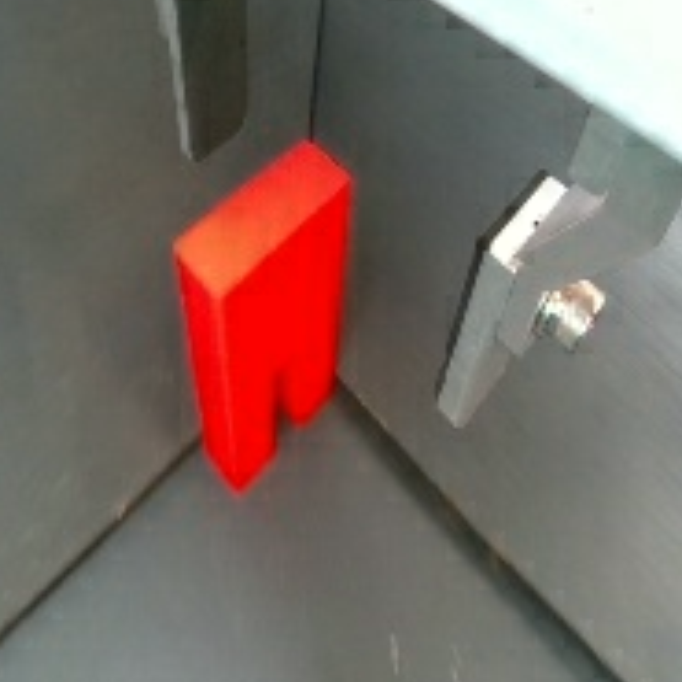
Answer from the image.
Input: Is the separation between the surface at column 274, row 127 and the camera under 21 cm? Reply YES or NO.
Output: NO
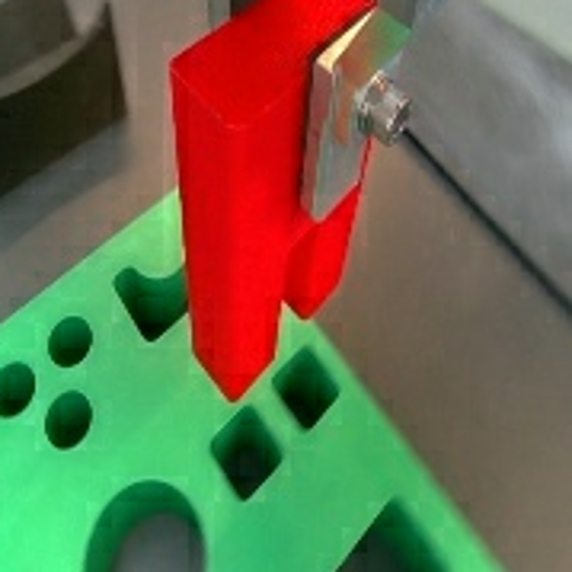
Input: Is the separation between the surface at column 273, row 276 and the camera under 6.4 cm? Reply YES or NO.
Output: NO
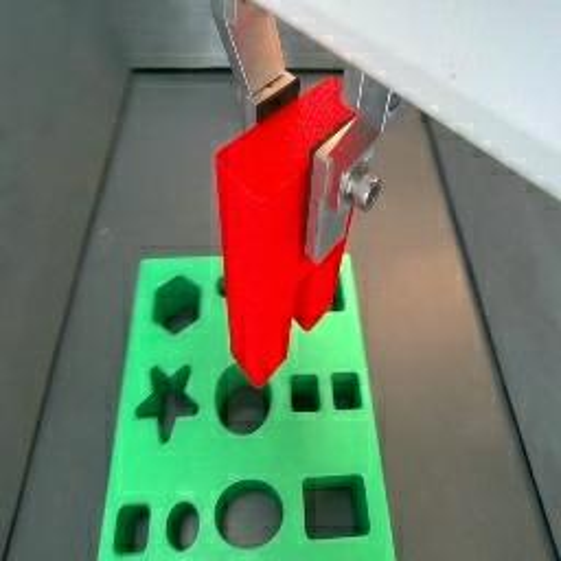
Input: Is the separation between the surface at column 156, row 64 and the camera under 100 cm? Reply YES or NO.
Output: YES
